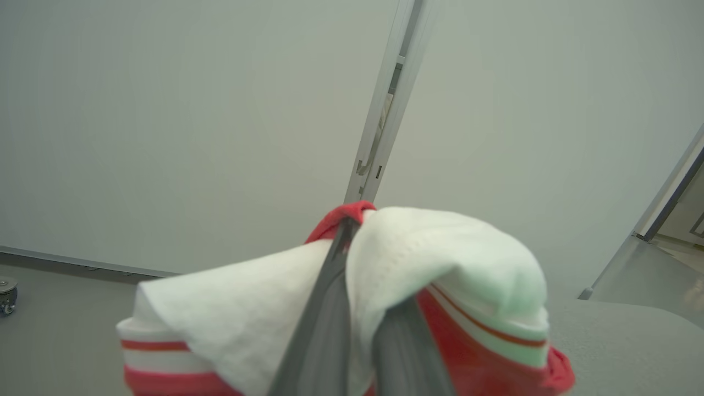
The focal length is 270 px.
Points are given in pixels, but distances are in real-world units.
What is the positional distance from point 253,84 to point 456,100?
0.484 meters

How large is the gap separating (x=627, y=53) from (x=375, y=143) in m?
0.708

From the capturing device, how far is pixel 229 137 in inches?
24.59

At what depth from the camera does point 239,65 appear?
569 mm

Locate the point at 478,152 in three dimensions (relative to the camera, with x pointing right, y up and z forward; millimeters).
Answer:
(346, 120, 732)

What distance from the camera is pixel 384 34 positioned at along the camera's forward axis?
0.588 meters

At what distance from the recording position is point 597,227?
0.901 m

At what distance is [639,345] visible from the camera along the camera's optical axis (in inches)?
19.88

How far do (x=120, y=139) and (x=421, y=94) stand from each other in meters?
0.699

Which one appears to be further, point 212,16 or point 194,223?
point 194,223

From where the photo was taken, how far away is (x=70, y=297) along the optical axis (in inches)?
25.84

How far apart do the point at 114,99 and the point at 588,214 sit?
4.455ft

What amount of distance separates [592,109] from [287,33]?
0.825 m

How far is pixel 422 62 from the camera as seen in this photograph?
624mm

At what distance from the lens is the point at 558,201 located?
0.832m

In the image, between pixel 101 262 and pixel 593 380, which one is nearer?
pixel 593 380

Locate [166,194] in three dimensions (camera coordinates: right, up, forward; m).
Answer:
(-0.450, 0.004, 0.652)

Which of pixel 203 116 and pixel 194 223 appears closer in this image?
pixel 203 116

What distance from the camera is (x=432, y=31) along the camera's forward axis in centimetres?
59.9

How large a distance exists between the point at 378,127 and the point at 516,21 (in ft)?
1.306

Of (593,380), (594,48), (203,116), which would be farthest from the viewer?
(594,48)

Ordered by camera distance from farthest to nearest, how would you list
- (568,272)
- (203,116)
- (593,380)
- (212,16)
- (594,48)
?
1. (568,272)
2. (594,48)
3. (203,116)
4. (212,16)
5. (593,380)

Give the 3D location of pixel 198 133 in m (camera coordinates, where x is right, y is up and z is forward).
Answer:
(-0.348, 0.145, 0.610)
